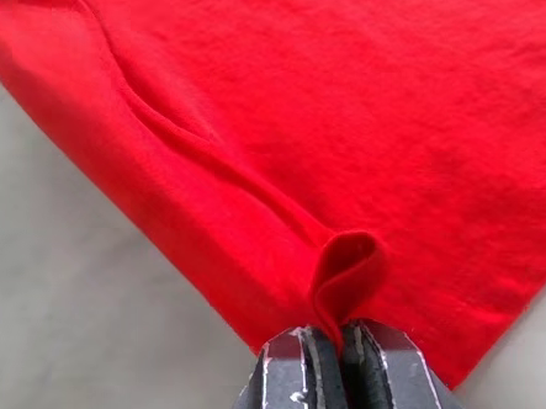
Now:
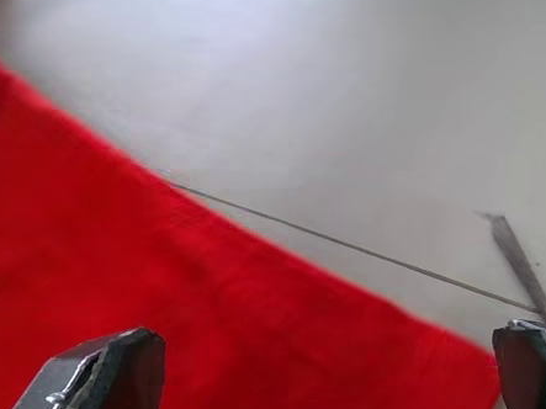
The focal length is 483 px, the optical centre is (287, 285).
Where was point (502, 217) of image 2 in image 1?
out of view
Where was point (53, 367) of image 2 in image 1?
on the gripper
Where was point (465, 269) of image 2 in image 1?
out of view
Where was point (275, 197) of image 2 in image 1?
out of view
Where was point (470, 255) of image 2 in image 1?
out of view
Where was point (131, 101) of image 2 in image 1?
out of view
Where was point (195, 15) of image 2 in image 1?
out of view
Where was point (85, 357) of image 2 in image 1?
on the gripper
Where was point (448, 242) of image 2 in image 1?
out of view
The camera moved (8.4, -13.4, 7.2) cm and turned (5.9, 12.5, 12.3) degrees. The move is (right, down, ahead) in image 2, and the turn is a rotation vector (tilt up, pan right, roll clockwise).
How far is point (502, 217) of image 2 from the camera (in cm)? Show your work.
Same point in image 1: out of view, so can't triangulate
Estimated depth ≈ 13.7 cm
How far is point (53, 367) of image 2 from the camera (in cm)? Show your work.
Same point in image 1: it moves with the camera, so can't triangulate
Estimated depth ≈ 7.0 cm
